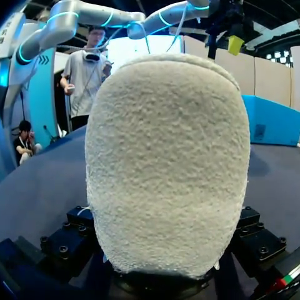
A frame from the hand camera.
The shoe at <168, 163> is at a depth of 4.4 centimetres.
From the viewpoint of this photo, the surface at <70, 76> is 84.7 centimetres away.
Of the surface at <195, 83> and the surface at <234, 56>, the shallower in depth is the surface at <195, 83>.
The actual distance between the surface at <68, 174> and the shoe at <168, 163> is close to 22.3 centimetres.
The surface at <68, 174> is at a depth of 20.1 centimetres.
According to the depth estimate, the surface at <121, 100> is 4.6 centimetres from the camera.
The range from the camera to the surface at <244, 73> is 157.2 centimetres.
